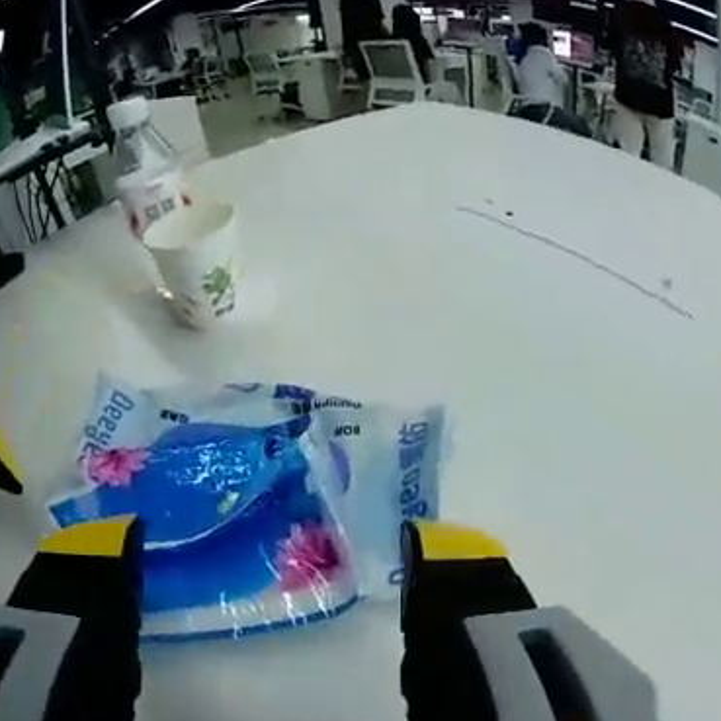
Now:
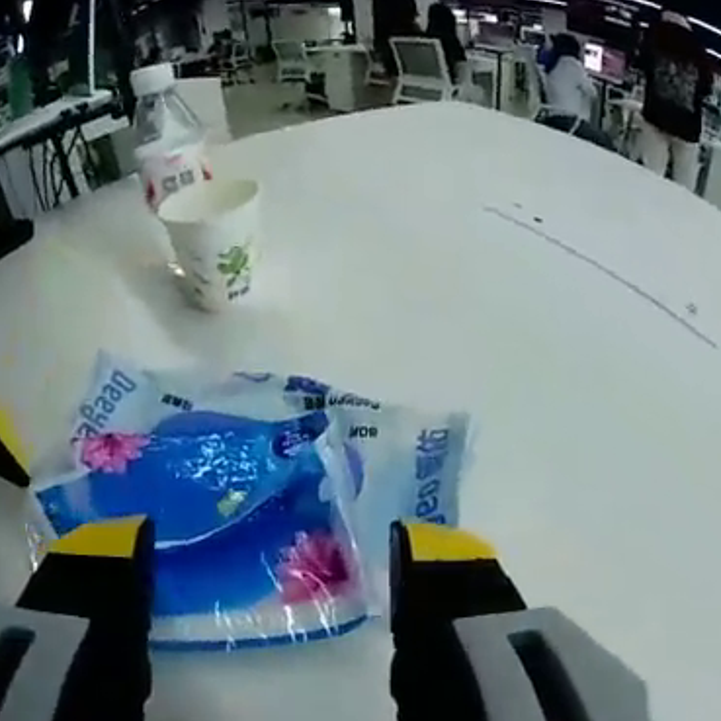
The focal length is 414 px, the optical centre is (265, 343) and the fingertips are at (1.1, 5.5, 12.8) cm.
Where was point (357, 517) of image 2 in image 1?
[346, 508]
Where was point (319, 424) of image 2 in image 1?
[303, 425]
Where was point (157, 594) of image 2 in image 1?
[149, 592]
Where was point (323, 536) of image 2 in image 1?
[315, 527]
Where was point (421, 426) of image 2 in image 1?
[401, 421]
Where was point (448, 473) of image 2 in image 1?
[428, 462]
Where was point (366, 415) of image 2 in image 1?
[349, 414]
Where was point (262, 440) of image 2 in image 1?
[254, 445]
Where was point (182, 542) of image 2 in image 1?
[185, 540]
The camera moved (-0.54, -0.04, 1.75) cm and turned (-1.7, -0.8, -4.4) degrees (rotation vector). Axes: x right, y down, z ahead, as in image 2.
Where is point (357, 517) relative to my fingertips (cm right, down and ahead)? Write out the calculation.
In image 1: (346, 508)
Lens distortion: too large to triangulate
Estimated depth ≈ 16.7 cm
Right of the camera ≈ 4.0 cm
Down from the camera ≈ 7.6 cm
Offset = (right, down, depth) − fingertips = (4.0, 7.6, 16.7) − (1.1, 5.5, 12.8) = (2.9, 2.1, 3.9) cm
Between the fingers? no
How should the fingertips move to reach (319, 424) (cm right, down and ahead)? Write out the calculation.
In image 1: (303, 425)
Lens distortion: too large to triangulate
Estimated depth ≈ 19.4 cm
Right of the camera = (x − centre x) × depth ÷ focal length = (319 − 265) × 19.4 ÷ 414 = 2.5 cm
Down from the camera = (y − centre y) × depth ÷ focal length = (424 − 343) × 19.4 ÷ 414 = 3.8 cm
Offset = (right, down, depth) − fingertips = (2.5, 3.8, 19.4) − (1.1, 5.5, 12.8) = (1.4, -1.7, 6.6) cm
Between the fingers? no
